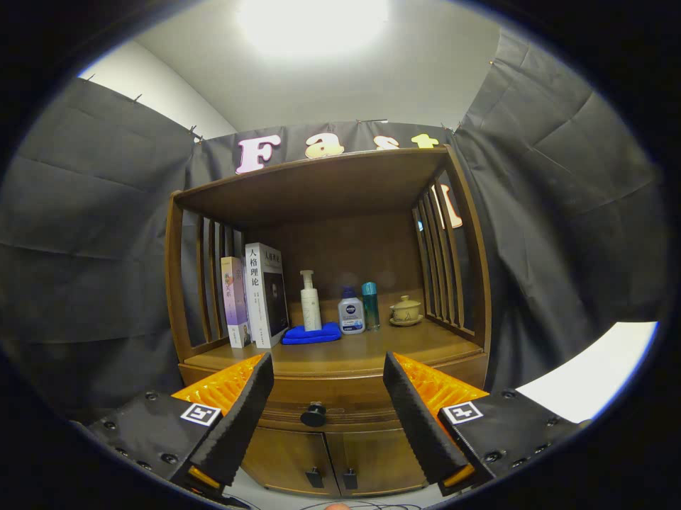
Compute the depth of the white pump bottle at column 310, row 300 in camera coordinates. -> 54.5 cm
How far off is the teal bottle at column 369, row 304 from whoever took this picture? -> 54.6 cm
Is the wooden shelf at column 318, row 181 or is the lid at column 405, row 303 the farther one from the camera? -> the lid
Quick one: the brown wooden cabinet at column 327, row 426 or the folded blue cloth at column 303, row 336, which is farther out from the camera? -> the folded blue cloth
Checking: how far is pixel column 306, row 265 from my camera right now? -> 67.2 cm
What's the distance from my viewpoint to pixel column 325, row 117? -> 244.0 cm
